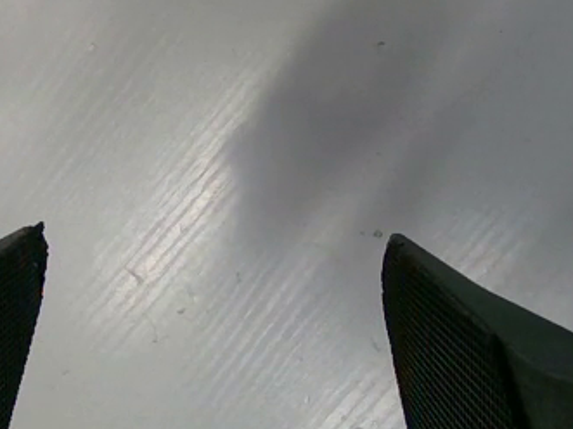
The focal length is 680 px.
The nearer to the camera, of pixel (6, 400) and pixel (558, 170), is pixel (6, 400).
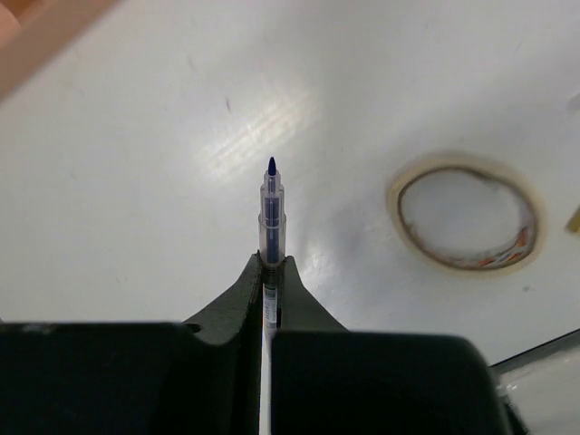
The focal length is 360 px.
The nearer to the camera, of pixel (328, 33) and pixel (121, 264), is pixel (328, 33).
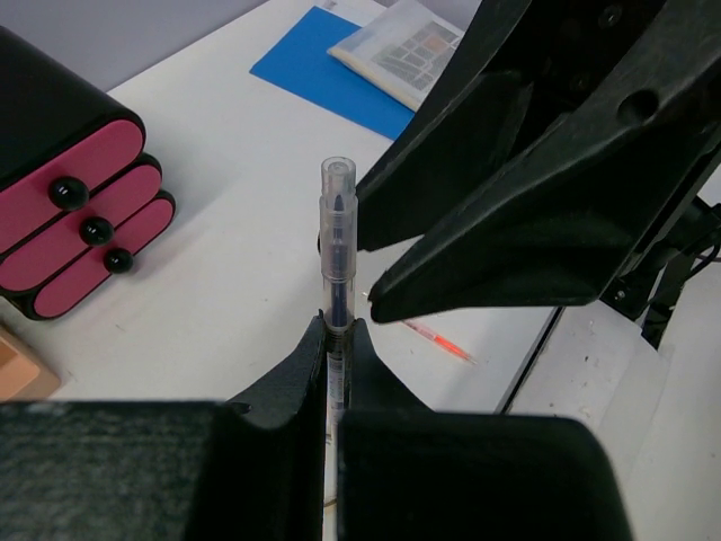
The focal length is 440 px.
The nearer to the camera, of pixel (189, 28) and pixel (523, 354), is pixel (523, 354).
